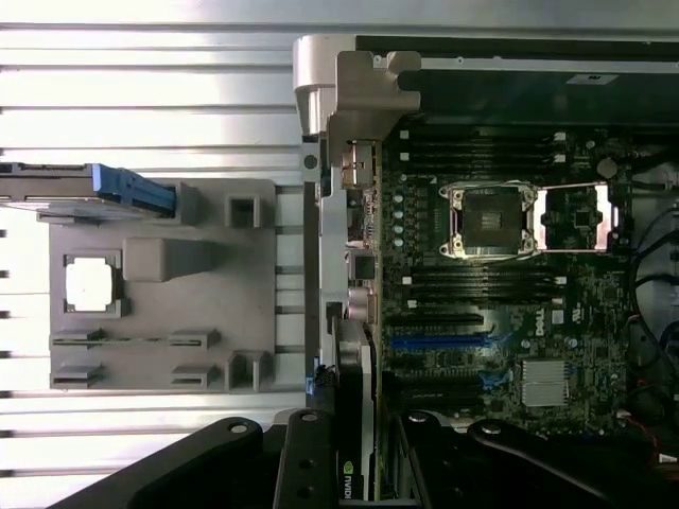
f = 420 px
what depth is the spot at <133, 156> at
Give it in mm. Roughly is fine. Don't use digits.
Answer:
four hundred eleven millimetres
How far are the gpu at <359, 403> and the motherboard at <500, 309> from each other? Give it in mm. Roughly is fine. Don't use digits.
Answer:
three hundred twelve millimetres
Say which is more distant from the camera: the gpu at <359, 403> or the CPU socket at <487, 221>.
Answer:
the CPU socket
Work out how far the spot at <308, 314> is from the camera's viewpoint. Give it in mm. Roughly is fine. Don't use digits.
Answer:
four hundred two millimetres
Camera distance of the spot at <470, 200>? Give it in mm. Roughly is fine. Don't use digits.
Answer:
four hundred one millimetres
